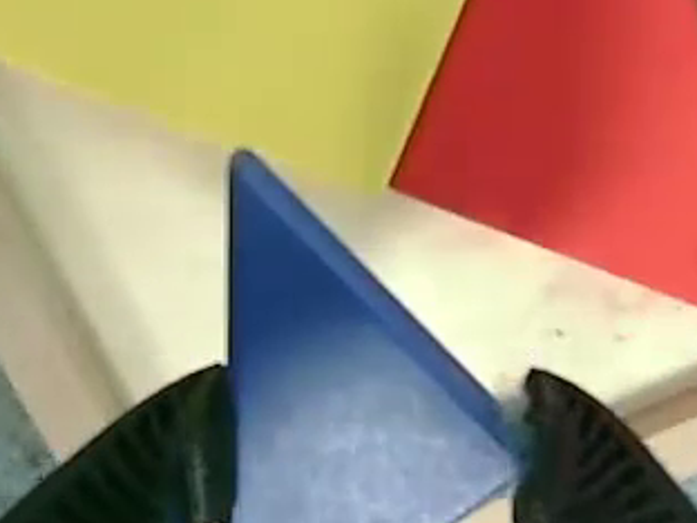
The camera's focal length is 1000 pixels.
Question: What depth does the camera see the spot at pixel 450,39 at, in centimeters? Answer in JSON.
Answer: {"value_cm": 13.5}

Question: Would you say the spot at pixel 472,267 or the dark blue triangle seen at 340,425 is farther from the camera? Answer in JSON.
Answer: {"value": "spot at pixel 472,267"}

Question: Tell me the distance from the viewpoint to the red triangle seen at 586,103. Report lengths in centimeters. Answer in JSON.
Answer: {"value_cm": 14.1}

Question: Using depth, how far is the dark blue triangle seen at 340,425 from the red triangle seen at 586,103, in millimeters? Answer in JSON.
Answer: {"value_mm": 59}

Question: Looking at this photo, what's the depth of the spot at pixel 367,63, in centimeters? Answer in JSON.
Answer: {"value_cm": 13.5}

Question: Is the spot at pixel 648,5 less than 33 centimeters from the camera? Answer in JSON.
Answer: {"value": true}

